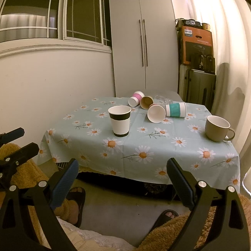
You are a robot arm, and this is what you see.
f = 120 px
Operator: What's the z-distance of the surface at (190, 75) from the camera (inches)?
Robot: 43.7
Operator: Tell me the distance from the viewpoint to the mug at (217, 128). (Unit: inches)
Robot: 12.0
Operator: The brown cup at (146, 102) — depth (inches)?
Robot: 23.8
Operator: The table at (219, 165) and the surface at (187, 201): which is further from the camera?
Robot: table at (219, 165)
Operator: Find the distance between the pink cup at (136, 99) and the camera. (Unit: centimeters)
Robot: 62.9
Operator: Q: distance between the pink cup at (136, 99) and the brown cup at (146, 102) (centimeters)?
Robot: 6.3
